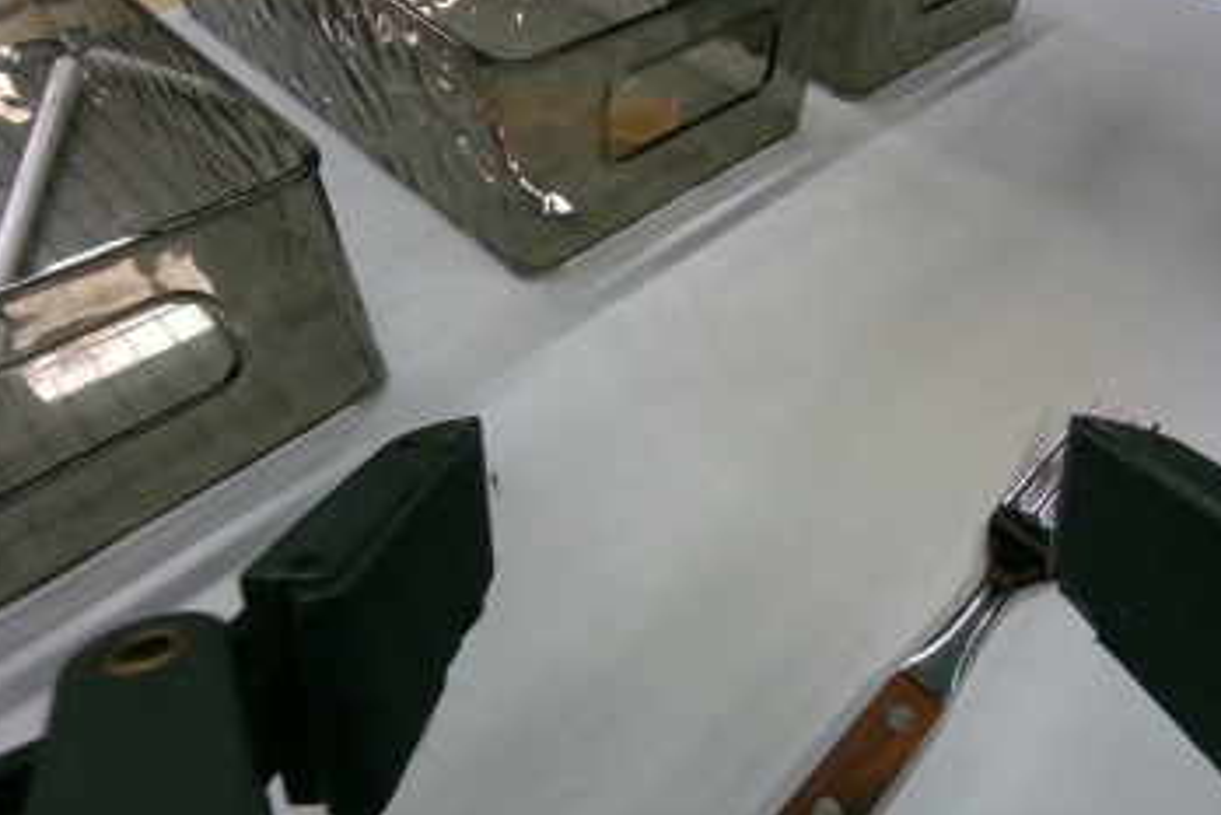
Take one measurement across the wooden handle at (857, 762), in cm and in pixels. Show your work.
True size: about 1.3 cm
Edge pixels: (837, 746), (886, 785)
Size in the image = sqrt((886 - 837)^2 + (785 - 746)^2) = 63 px
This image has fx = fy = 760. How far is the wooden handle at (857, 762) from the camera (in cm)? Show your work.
Depth = focal length * true size / size in the image = 760 * 1.3 / 63 = 15.7 cm
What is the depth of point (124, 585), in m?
0.180
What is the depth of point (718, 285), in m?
0.264
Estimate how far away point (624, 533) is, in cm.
20.2
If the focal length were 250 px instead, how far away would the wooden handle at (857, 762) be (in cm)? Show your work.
Depth = focal length * true size / size in the image = 250 * 1.3 / 63 = 5.2 cm
